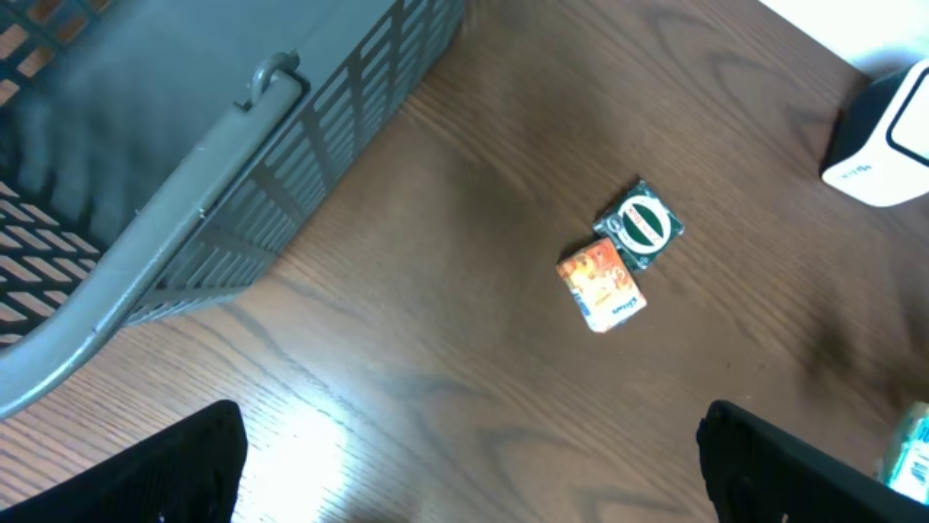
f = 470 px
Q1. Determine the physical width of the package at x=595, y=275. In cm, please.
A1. 5.4 cm

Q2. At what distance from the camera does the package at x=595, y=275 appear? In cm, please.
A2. 42.8 cm

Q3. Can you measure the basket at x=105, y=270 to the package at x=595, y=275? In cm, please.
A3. 35.9 cm

